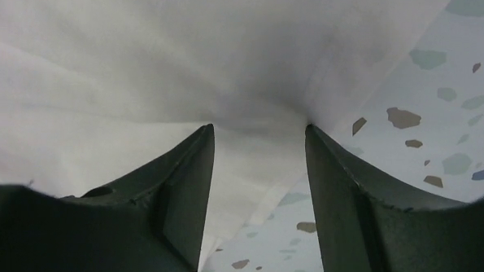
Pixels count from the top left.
Exercise: find the lateral displacement from the fingertips to the fabric at (160, 14).
(a) right 37 millimeters
(b) left 37 millimeters
Answer: (b)
How far must the jaws travel forward to reach the level of the fabric at (160, 14)?
Answer: 18 millimeters
